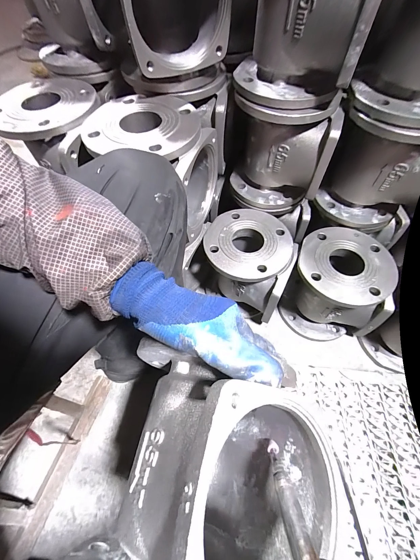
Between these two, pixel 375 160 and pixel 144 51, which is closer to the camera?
pixel 144 51

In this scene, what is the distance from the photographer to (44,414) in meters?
0.553

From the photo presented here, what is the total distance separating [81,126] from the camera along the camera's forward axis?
1.326 ft

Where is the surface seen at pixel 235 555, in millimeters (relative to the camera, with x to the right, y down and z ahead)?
(23, 247, 233)

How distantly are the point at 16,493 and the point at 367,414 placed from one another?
0.629 m

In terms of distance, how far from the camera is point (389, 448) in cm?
34.3

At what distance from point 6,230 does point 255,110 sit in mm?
380

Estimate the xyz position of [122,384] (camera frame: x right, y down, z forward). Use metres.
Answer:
(-0.194, 0.231, 0.577)

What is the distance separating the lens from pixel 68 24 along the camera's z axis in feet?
1.447

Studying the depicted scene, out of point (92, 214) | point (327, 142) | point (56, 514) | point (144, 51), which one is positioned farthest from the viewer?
point (56, 514)

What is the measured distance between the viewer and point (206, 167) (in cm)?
49.4

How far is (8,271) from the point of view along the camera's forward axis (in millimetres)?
275

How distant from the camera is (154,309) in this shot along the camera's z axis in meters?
0.221

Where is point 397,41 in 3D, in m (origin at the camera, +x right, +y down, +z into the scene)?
(0.268, -0.341, 0.372)

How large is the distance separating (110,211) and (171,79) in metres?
0.318

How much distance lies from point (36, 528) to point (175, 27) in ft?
3.023

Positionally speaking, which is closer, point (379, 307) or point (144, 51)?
point (144, 51)

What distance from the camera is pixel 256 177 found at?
0.557 m

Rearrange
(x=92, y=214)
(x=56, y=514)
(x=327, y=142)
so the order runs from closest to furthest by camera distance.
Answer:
(x=92, y=214) → (x=327, y=142) → (x=56, y=514)

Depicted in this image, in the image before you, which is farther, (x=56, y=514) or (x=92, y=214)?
(x=56, y=514)

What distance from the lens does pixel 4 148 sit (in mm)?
233

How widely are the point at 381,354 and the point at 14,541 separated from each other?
30.46 inches

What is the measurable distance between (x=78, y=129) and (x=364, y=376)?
574 mm
